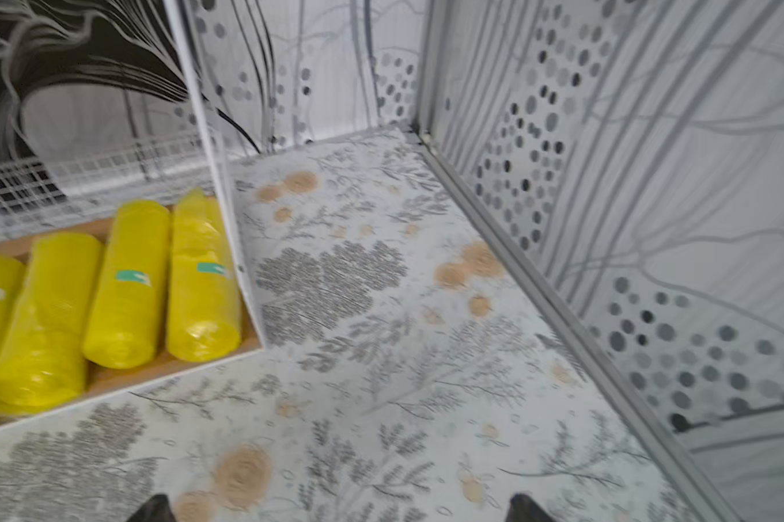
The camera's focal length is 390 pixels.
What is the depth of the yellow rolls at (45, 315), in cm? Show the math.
True size ≈ 13.7 cm
Edge pixels: (33, 414), (56, 233)
Size in the image = √((56 - 33)² + (414 - 233)²) = 182 px
Distance from the camera = focal length × true size / size in the image = 390 × 13.7 / 182 = 29.4 cm
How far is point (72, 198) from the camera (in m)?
0.462
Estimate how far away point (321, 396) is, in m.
0.299
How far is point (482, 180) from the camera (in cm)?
48.5
